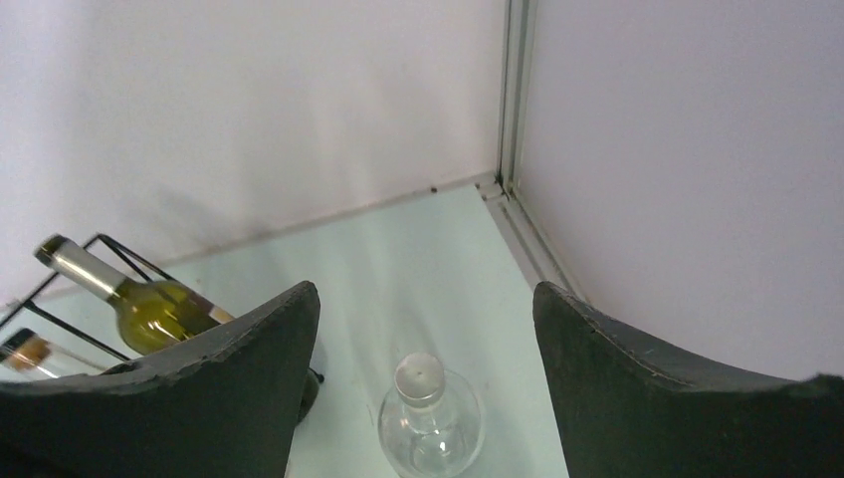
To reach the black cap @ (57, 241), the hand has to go left.
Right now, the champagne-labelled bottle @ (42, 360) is 36 centimeters from the gripper tips.
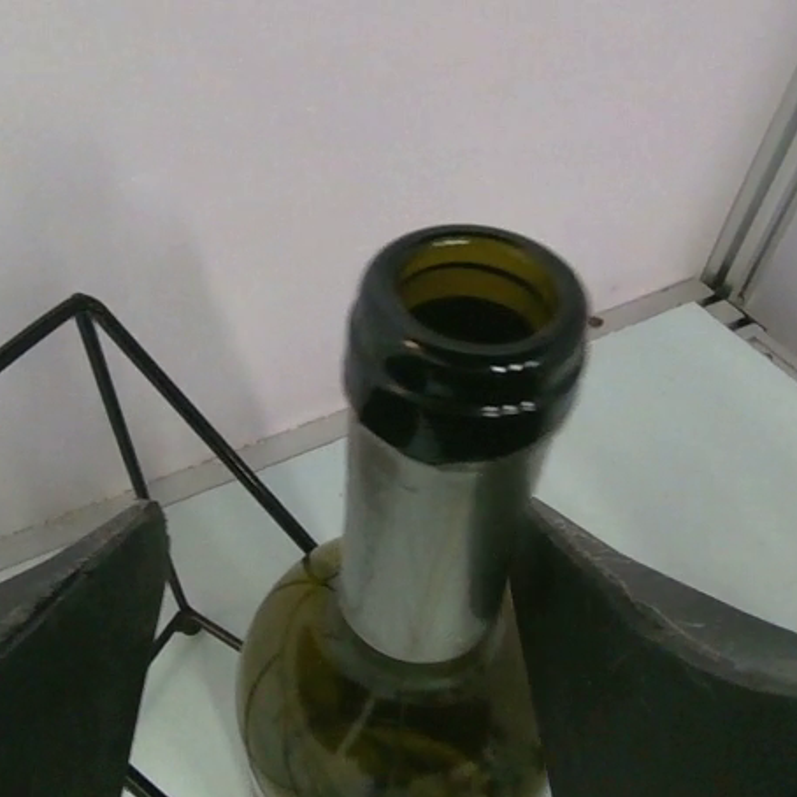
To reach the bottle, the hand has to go right.
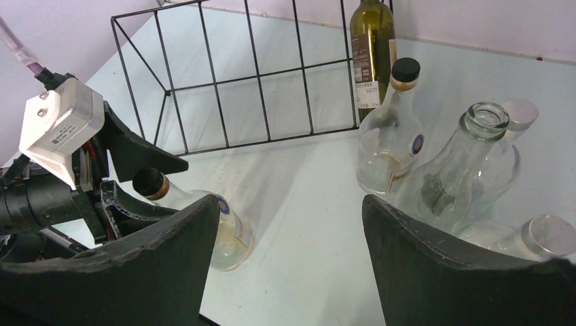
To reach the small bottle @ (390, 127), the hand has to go right.
